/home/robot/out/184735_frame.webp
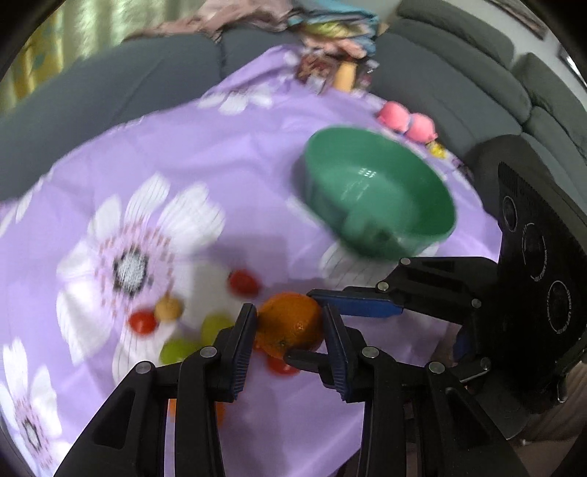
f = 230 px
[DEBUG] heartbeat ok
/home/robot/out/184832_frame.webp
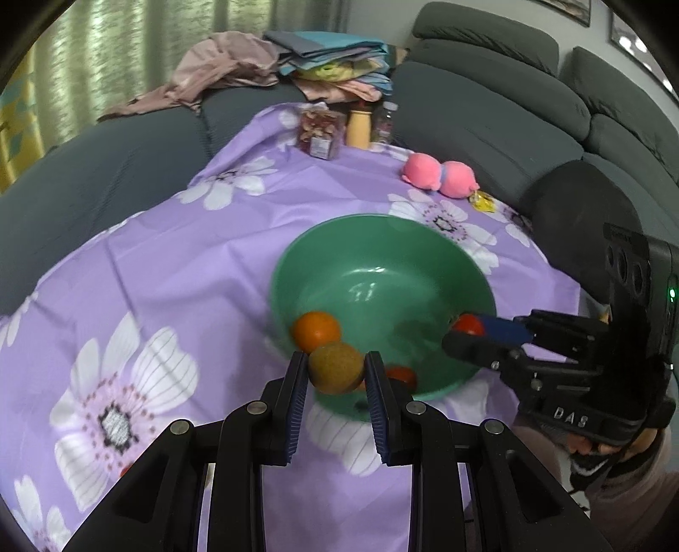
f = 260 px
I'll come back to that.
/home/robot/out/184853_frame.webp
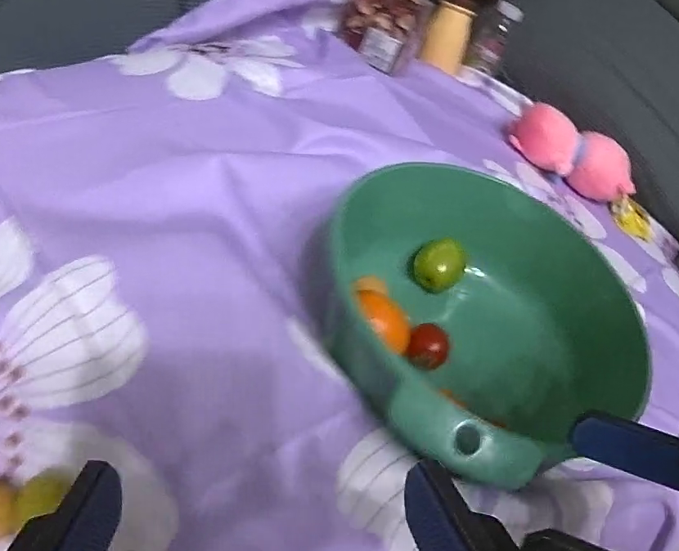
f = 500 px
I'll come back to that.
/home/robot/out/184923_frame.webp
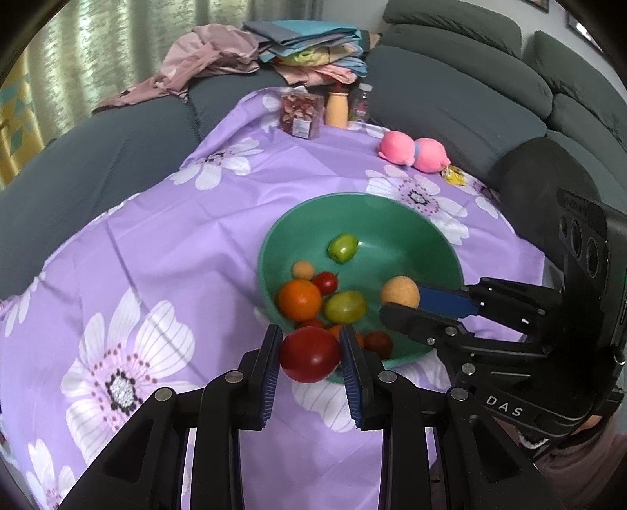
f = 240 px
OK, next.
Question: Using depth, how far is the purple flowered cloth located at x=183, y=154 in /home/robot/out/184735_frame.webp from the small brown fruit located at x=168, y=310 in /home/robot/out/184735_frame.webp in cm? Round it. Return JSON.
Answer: {"result_cm": 24}

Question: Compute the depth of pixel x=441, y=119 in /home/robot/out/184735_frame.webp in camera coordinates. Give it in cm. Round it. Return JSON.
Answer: {"result_cm": 52}

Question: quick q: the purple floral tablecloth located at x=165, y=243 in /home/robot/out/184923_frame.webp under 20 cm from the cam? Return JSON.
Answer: {"result": false}

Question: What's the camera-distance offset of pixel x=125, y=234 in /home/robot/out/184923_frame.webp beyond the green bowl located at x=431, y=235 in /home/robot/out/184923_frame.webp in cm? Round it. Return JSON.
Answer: {"result_cm": 7}

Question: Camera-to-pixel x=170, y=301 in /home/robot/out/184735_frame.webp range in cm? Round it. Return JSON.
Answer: {"result_cm": 18}

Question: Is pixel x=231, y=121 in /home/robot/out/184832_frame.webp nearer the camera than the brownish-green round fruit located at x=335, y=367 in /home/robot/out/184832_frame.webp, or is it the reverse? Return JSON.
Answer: {"result": "brownish-green round fruit located at x=335, y=367 in /home/robot/out/184832_frame.webp"}

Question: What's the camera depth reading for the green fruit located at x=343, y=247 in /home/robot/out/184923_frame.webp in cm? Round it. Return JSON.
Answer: {"result_cm": 29}

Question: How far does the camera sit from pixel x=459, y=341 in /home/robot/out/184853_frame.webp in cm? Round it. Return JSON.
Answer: {"result_cm": 32}

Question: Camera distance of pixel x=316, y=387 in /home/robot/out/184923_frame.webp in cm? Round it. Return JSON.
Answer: {"result_cm": 19}

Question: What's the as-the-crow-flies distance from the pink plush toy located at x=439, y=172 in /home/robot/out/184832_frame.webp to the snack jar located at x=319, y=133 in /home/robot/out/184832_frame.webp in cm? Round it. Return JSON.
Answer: {"result_cm": 28}

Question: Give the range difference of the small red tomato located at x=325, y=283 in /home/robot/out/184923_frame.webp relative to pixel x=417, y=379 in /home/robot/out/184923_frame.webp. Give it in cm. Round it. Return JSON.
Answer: {"result_cm": 6}

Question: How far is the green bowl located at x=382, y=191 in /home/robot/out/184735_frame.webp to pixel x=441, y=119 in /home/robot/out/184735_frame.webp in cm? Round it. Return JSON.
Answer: {"result_cm": 52}

